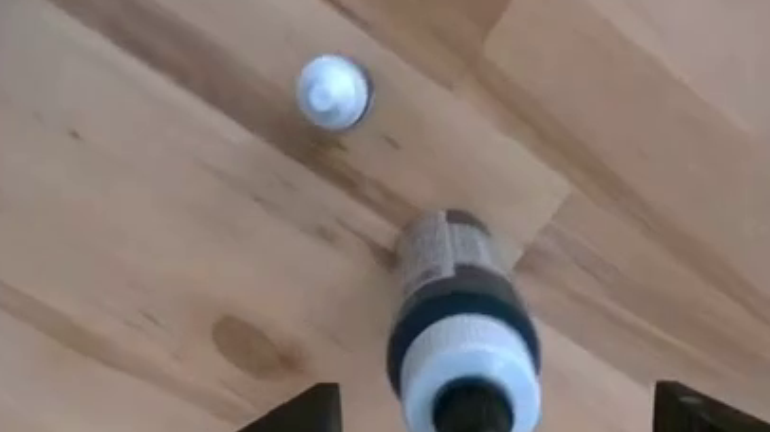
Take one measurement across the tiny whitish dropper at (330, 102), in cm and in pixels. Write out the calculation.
True size: about 1.8 cm
Endpoints: (324, 129), (342, 57)
Size in the image = sqrt((342 - 324)^2 + (129 - 57)^2) = 74 px
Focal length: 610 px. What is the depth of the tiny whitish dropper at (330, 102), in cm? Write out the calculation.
Depth = focal length * true size / size in the image = 610 * 1.8 / 74 = 14.8 cm
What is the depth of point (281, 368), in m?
0.220
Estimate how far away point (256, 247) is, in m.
0.204
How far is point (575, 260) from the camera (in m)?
0.209
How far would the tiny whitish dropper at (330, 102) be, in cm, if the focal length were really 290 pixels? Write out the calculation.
Depth = focal length * true size / size in the image = 290 * 1.8 / 74 = 7.1 cm
